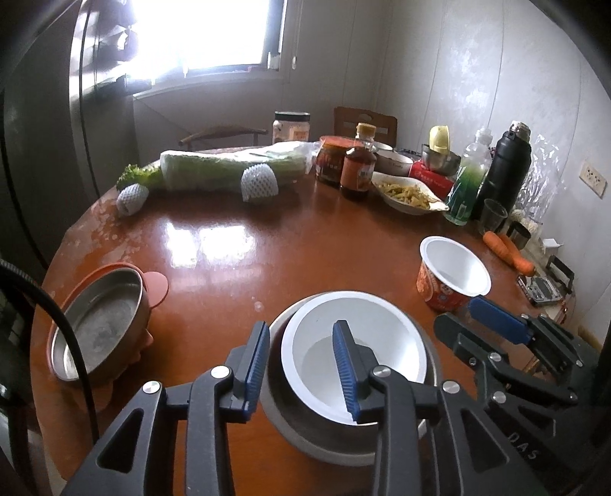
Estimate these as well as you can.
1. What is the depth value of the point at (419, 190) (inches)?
19.4 inches
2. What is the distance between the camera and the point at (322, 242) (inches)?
13.2 inches
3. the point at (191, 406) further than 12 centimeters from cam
nope
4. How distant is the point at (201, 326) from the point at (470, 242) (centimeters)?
49.4 centimeters
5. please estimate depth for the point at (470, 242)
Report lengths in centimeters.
39.3 centimeters
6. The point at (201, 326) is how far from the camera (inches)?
8.5 inches
